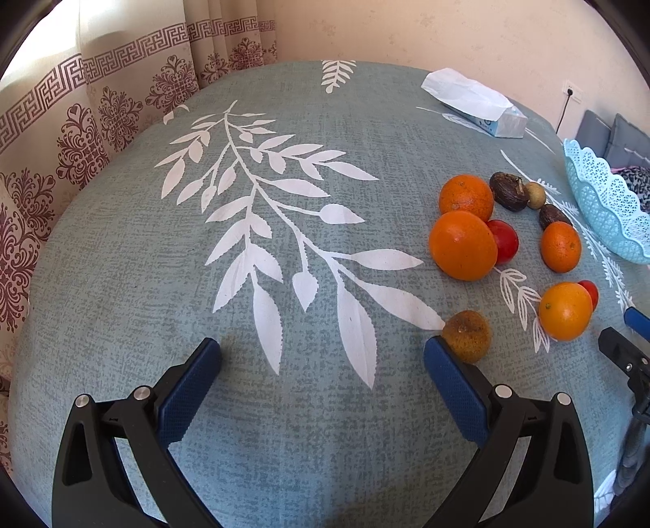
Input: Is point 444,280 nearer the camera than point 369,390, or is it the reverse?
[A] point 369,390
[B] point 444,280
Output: A
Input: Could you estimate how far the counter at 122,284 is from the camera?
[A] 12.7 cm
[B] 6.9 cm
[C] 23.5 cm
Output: A
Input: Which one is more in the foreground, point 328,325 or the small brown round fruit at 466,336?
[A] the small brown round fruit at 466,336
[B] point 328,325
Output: A
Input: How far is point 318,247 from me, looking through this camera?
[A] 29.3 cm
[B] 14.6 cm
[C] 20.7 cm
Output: B
